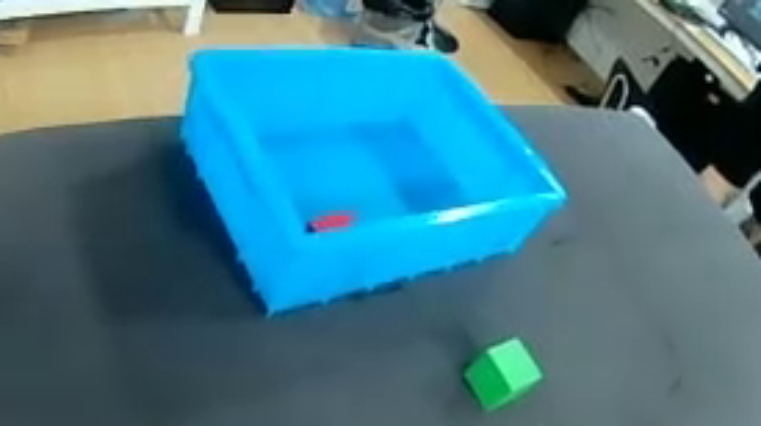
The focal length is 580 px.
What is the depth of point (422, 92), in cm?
46.9
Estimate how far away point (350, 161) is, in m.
0.431
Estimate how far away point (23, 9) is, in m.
1.356
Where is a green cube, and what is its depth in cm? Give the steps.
Pixel: (499, 369)
Edge pixels: (471, 392), (533, 355)
Apparent size = sqrt((533 - 471)^2 + (392 - 355)^2) = 72 px
Physical size ≈ 4.4 cm
Distance from the camera = focal length * physical size / apparent size = 580 * 4.4 / 72 = 35.4 cm
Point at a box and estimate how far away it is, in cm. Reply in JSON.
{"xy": [374, 167], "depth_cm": 43.9}
